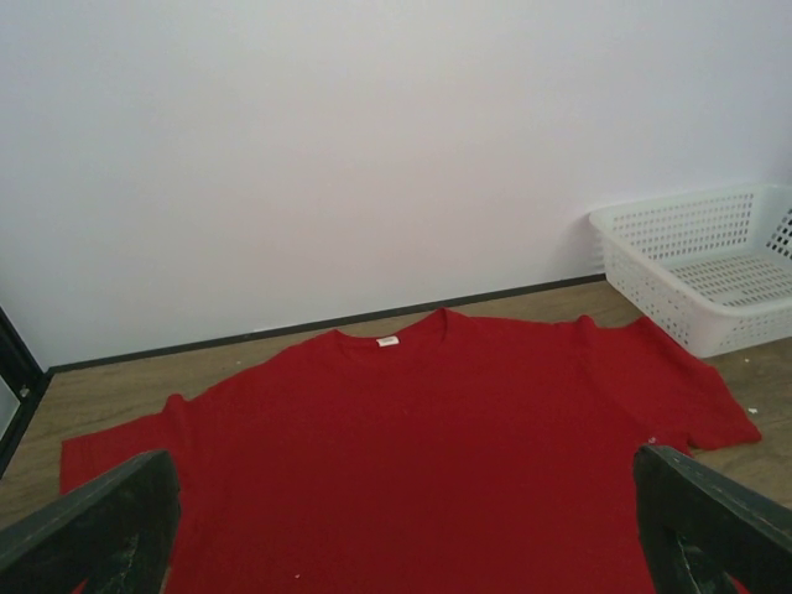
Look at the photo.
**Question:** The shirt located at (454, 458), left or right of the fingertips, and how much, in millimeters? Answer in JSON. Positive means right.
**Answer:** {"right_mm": 53}

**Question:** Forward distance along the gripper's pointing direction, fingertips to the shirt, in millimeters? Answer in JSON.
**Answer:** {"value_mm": 304}

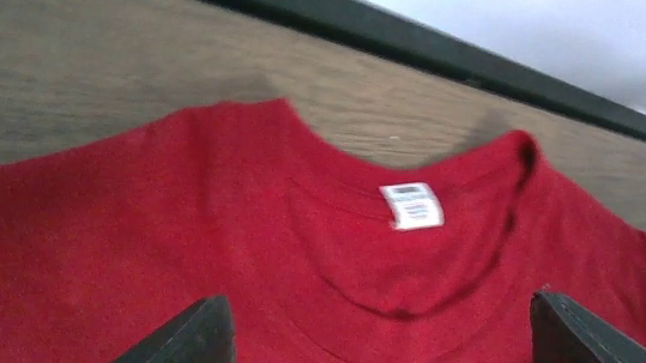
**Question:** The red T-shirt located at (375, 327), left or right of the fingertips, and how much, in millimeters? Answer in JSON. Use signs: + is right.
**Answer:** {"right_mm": -2}

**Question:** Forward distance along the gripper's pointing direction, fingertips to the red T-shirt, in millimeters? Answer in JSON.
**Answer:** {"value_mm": 67}

